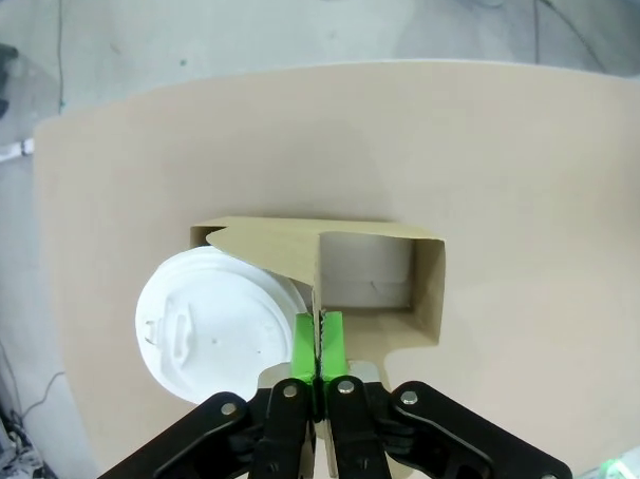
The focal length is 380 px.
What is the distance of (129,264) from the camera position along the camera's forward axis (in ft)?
1.252

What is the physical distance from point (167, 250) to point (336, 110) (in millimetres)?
229

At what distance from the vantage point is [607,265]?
15.95 inches

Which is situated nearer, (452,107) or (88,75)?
(452,107)

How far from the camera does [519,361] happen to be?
0.408 meters

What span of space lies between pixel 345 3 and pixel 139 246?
47.68 inches

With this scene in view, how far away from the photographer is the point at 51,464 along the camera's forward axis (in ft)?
4.392

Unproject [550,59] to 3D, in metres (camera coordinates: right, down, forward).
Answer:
(0.902, -0.700, 1.185)

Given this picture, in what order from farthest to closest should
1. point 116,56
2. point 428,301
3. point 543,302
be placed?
point 116,56 > point 543,302 > point 428,301

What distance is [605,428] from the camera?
0.425 metres

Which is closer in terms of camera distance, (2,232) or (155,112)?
(155,112)

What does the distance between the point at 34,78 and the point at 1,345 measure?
121.1 centimetres

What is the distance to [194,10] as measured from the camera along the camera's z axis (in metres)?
1.184

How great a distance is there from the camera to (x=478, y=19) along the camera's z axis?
1.188 m

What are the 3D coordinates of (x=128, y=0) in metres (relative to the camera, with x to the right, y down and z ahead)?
(-0.755, -0.951, 1.172)

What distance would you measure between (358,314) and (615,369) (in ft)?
1.346

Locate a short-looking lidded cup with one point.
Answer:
[213, 320]

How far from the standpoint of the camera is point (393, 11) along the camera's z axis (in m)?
1.193
